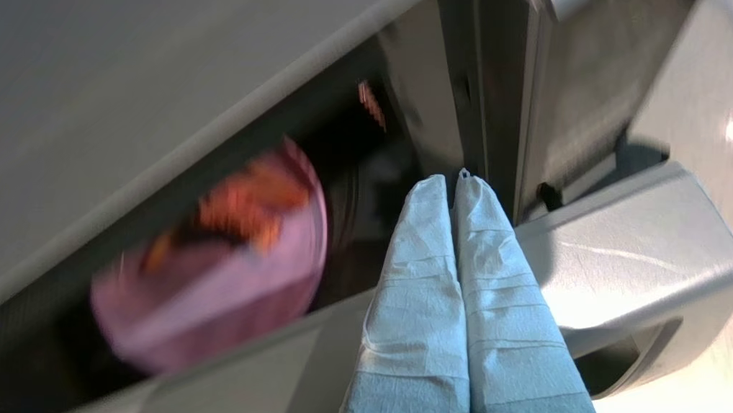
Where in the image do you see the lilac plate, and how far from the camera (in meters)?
(214, 298), 0.362 meters

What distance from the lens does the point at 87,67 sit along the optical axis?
5.78 inches

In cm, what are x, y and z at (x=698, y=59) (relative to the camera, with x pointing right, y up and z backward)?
(28.0, 12.5, -36.9)

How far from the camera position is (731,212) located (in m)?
0.333

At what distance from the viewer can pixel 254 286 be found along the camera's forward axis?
356mm

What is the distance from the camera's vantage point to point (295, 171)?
35.9 cm

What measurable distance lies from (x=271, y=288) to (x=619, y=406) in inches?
10.77

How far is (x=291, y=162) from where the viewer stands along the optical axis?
0.362 metres

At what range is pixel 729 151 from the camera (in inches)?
13.56

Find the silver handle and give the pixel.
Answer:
(631, 260)

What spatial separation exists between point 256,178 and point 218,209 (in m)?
0.039

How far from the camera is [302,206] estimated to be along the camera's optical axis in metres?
0.355

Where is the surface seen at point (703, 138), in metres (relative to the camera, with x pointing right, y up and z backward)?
(0.273, 0.056, -0.353)

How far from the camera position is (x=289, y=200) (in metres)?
0.355
